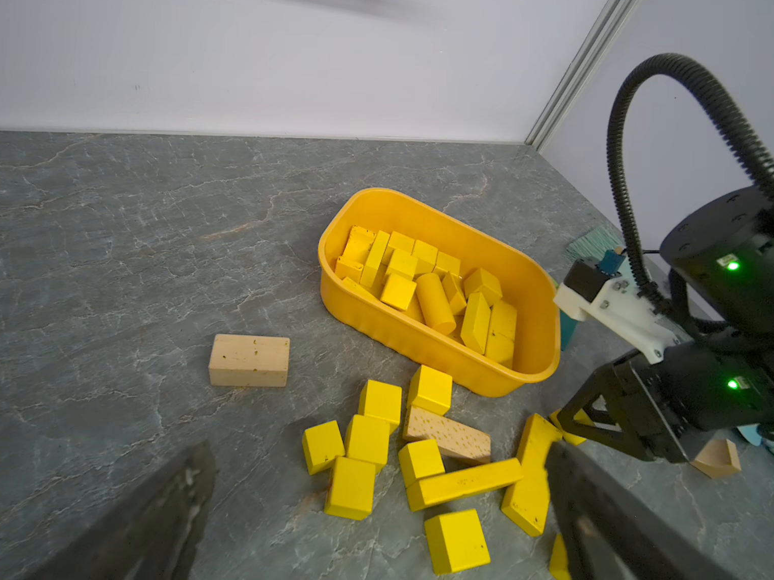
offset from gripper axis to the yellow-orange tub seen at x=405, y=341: Right by 3.3 cm; down by 10.8 cm.
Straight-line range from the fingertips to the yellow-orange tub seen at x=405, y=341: 22.2 cm.
